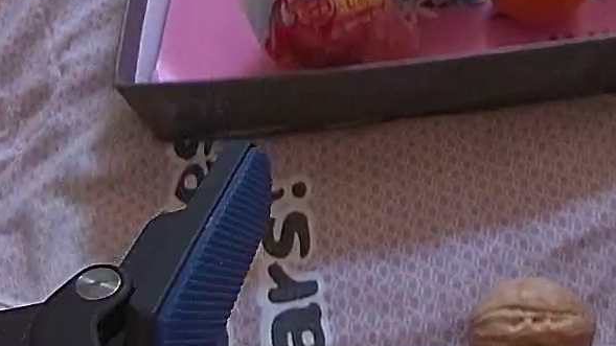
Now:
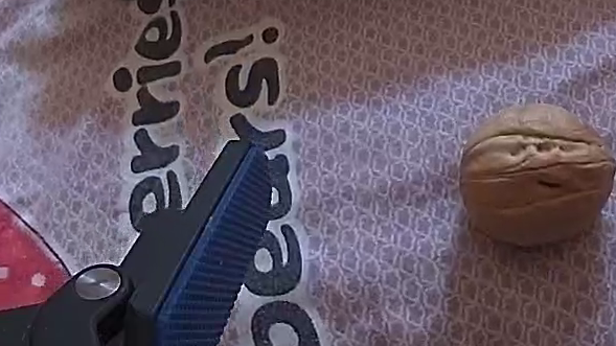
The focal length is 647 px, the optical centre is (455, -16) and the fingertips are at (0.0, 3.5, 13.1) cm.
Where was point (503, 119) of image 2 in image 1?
[505, 292]
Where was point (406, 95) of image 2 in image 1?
[421, 254]
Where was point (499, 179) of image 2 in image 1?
[501, 344]
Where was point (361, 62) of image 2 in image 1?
[381, 221]
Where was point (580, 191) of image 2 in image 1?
out of view
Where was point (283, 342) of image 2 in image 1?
out of view
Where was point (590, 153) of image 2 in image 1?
[575, 322]
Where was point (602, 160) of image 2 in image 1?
[584, 327]
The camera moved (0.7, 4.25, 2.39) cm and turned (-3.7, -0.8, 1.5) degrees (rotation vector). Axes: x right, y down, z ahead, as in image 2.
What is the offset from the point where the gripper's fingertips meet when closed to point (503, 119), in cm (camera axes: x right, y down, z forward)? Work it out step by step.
Same point in image 1: (505, 292)
Lens distortion: too large to triangulate
Depth by eye ≈ 14.0 cm
Right of the camera = (x - centre x) × depth / focal length = (503 - 455) × 14.0 / 647 = 1.0 cm
Down from the camera = (y - centre y) × depth / focal length = (119 - (-16)) × 14.0 / 647 = 2.9 cm
Offset = (right, down, depth) - fingertips = (1.0, 2.9, 14.0) - (0.0, 3.5, 13.1) = (1.0, -0.6, 0.9) cm
Between the fingers? maybe
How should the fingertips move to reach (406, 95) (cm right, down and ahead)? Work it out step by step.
Same point in image 1: (421, 254)
Lens distortion: too large to triangulate
Depth by eye ≈ 17.1 cm
Right of the camera = (x - centre x) × depth / focal length = (406 - 455) × 17.1 / 647 = -1.3 cm
Down from the camera = (y - centre y) × depth / focal length = (95 - (-16)) × 17.1 / 647 = 2.9 cm
Offset = (right, down, depth) - fingertips = (-1.3, 2.9, 17.1) - (0.0, 3.5, 13.1) = (-1.3, -0.6, 4.0) cm
Between the fingers? no
